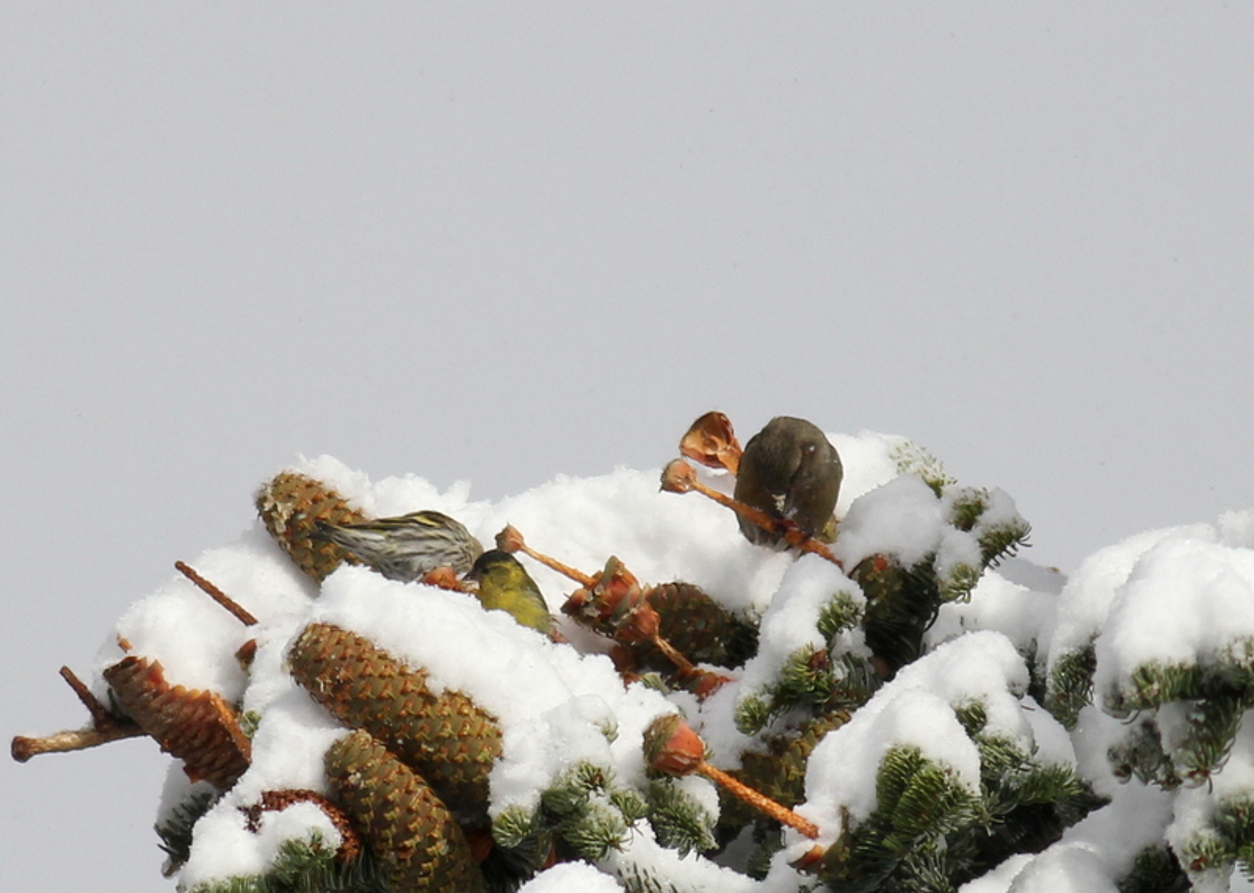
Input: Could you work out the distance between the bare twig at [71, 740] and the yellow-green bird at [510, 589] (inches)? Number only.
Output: 10.7
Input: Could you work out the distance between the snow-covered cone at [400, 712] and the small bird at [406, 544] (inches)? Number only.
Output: 10.7
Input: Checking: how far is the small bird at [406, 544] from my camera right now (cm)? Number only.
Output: 140.0
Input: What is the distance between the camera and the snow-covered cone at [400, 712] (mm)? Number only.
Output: 1139
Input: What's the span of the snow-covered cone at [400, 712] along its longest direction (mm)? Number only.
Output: 121
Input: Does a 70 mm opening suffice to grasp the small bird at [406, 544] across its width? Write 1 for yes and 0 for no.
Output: 1
